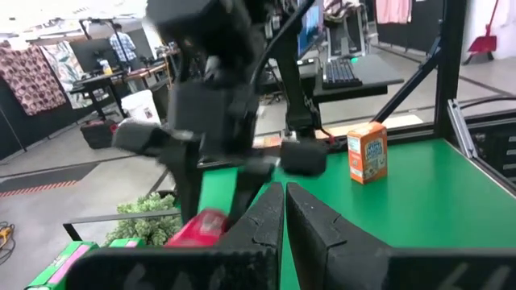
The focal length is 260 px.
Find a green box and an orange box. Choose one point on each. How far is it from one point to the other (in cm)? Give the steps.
Green box: pixel (56, 274), depth ~ 30.4 cm
Orange box: pixel (366, 137), depth ~ 54.8 cm
Offset across the image ~ 49.3 cm
Depth offset = 54.8 - 30.4 = 24.4 cm
Straight-line distance = sqrt(offset across the image**2 + depth offset**2) = sqrt(49.3**2 + 24.4**2) = 55.0 cm
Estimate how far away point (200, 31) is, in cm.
18.4
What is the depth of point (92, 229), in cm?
40.8
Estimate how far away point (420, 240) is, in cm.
43.2
